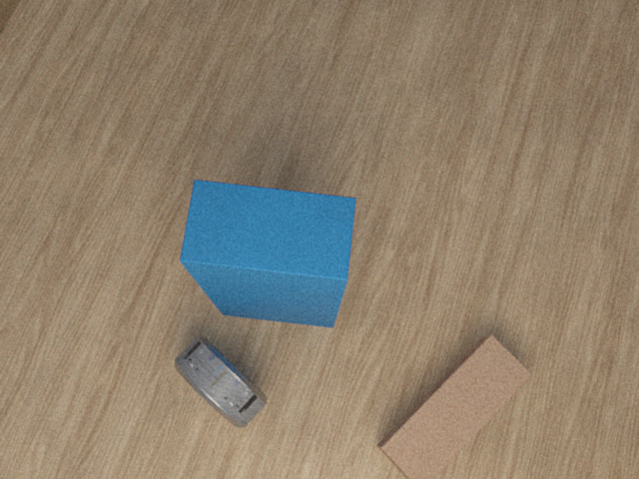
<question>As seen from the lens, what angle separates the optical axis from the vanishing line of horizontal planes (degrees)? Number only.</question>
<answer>74</answer>
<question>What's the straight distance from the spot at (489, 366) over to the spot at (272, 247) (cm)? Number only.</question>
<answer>26.4</answer>
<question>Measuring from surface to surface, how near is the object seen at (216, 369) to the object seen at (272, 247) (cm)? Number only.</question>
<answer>2.8</answer>
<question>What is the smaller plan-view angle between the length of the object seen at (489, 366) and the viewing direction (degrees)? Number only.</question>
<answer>42</answer>
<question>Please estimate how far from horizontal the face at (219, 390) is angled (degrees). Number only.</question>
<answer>13</answer>
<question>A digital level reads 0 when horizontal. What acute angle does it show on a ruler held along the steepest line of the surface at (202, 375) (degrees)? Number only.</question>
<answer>12</answer>
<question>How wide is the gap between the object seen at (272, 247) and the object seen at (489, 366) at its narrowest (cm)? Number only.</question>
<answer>10.4</answer>
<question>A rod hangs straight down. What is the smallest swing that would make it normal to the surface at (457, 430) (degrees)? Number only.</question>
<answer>0</answer>
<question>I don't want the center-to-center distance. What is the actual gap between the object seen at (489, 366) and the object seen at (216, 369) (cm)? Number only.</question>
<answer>10.5</answer>
